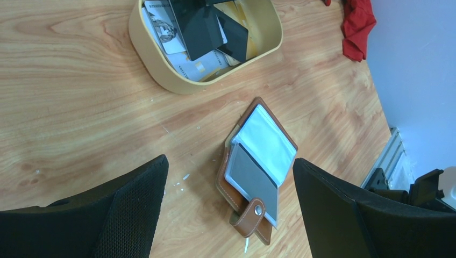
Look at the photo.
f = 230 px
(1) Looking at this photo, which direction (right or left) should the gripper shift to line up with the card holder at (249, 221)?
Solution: right
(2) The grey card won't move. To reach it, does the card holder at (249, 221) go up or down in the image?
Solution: up
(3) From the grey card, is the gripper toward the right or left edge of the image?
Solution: left
